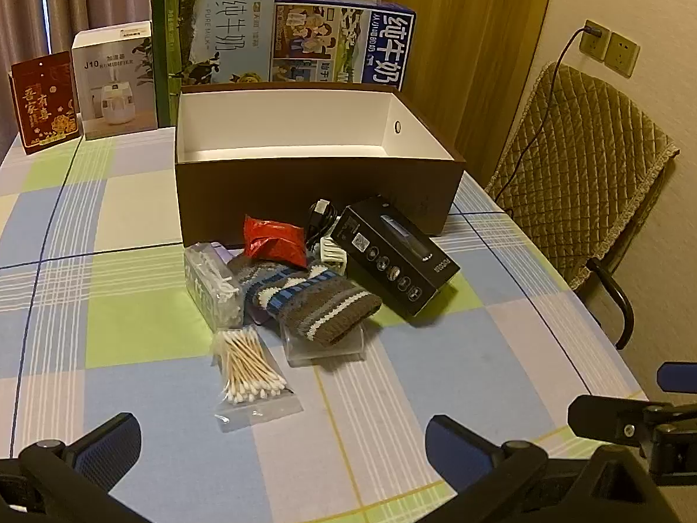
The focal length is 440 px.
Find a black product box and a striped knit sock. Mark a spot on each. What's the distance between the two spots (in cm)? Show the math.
Black product box: at (406, 266), depth ~ 42.5 cm
Striped knit sock: at (318, 303), depth ~ 40.1 cm
Gap across the image ~ 9.9 cm
Depth gap = 42.5 - 40.1 = 2.4 cm
Distance = sqrt(gap across the image**2 + depth gap**2) = sqrt(9.9**2 + 2.4**2) = 10.2 cm
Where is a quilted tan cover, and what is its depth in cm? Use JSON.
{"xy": [583, 184], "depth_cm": 82.4}
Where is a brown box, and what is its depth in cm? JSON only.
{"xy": [272, 170], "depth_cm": 45.2}
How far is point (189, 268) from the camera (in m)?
0.433
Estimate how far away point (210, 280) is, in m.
0.414
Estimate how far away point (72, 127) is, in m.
0.673
